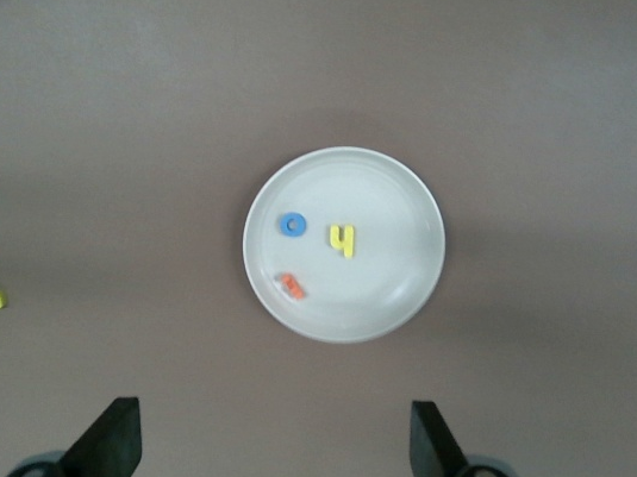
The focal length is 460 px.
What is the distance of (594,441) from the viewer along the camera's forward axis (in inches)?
21.06

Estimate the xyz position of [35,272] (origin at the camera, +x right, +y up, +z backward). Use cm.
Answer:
(-30.6, -3.7, -48.8)

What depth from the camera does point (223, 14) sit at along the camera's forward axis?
16.91 inches

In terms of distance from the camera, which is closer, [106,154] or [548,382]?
[106,154]

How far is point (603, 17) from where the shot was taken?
1.410 feet

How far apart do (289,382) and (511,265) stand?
273 millimetres

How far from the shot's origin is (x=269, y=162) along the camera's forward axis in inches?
18.15

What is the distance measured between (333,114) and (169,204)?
18.9 cm

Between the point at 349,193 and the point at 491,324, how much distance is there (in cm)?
21.2

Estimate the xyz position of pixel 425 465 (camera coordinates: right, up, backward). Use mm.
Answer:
(30, -64, -129)

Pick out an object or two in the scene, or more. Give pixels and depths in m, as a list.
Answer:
- beige plate (393, 268): 0.481 m

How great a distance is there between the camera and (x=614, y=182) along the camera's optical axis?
18.32 inches

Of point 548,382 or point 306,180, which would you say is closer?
point 306,180

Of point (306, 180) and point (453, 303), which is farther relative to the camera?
point (453, 303)

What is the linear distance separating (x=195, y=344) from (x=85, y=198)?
0.20 meters

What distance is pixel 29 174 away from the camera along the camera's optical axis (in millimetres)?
464

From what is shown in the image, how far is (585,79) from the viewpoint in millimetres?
442

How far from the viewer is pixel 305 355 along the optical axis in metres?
0.51
